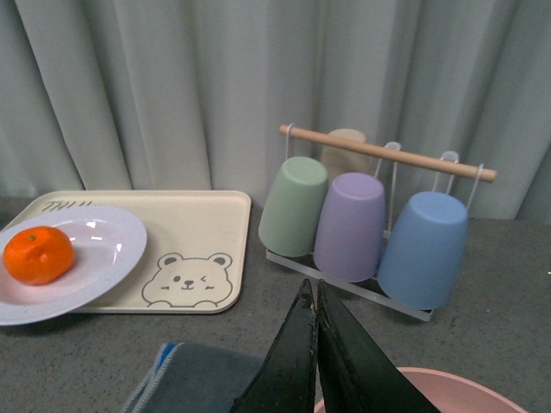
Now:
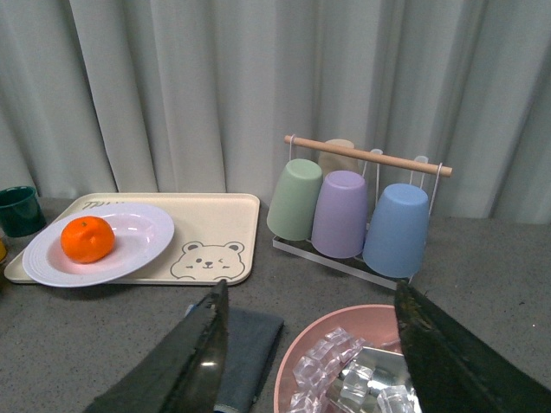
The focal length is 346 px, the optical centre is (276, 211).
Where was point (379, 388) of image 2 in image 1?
out of view
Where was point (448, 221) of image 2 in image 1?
[470, 223]
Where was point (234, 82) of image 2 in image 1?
[217, 58]
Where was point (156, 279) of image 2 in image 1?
[122, 307]
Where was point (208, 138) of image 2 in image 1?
[187, 126]
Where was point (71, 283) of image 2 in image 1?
[10, 320]
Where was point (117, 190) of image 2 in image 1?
[83, 188]
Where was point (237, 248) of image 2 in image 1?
[224, 261]
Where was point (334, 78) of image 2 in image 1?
[340, 53]
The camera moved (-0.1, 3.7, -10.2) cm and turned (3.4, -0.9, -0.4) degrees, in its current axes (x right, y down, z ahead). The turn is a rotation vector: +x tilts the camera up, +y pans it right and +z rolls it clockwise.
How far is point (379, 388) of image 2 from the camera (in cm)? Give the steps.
In image 1: out of view, so can't triangulate
Estimated depth ≈ 28.7 cm
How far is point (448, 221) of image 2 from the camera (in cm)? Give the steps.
In image 1: (470, 223)
Lens distortion: small
With the camera's turn undone = (470, 223) rotated by (-3.4, 0.9, 0.4) degrees = (478, 245)
Shift in x = 478 − 448 = 30 px
Pixels from centre = 478 − 276 = 202 px
Depth = (focal length × move right − pixels from centre × move ahead) / shift = (346 × (-0.1) − 202 × (-10.2)) / 30 = (-34.6 − (-2060.4)) / 30 = 2025.8 / 30 = 67.5 cm
